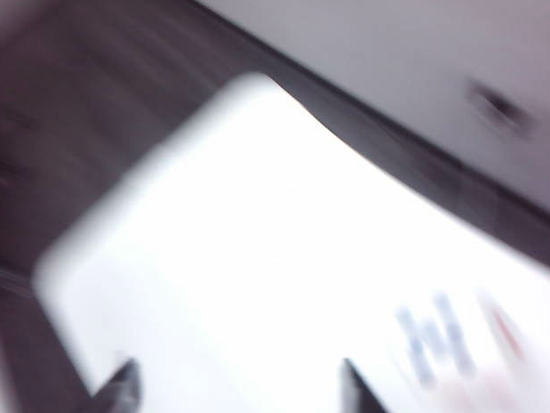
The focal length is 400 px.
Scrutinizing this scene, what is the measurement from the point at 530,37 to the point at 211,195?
56.1 centimetres

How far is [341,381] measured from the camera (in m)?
0.424

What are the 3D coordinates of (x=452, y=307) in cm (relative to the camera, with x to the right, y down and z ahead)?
(18.4, 10.4, 41.9)

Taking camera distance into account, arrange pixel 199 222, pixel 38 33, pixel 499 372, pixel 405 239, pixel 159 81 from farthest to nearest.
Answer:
pixel 38 33
pixel 159 81
pixel 199 222
pixel 405 239
pixel 499 372

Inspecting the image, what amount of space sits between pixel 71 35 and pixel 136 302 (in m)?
2.123

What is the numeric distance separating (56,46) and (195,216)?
2086 mm

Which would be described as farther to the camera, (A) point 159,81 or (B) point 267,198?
(A) point 159,81

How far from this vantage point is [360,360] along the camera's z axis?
1.403 ft

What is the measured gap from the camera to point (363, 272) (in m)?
0.474

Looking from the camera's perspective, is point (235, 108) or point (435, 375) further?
point (235, 108)

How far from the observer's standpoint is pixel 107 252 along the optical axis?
0.655 metres

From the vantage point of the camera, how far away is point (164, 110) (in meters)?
1.556

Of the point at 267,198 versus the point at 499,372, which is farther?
the point at 267,198

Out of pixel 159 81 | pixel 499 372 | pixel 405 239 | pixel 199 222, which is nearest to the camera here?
pixel 499 372

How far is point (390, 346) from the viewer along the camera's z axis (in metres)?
0.424

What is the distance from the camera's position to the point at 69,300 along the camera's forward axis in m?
0.638

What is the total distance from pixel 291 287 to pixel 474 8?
0.573 metres

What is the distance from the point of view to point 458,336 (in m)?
0.405

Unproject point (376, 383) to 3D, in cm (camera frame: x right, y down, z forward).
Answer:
(10.3, 17.9, 41.2)

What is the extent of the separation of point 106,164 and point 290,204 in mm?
1178

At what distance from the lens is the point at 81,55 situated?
203.3 centimetres

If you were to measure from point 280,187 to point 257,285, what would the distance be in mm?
148

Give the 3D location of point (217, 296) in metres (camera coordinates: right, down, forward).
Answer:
(-0.076, 0.119, 0.532)
